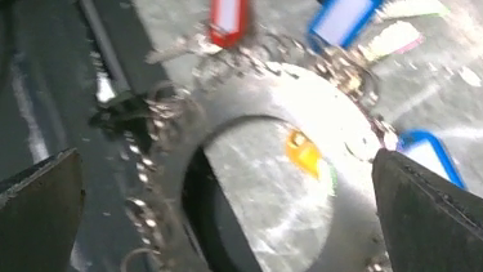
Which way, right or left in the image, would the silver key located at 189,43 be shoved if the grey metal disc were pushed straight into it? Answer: Left
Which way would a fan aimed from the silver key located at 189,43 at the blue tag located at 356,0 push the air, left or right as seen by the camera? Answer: Right
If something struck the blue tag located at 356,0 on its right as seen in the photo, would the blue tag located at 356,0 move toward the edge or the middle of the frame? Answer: The middle
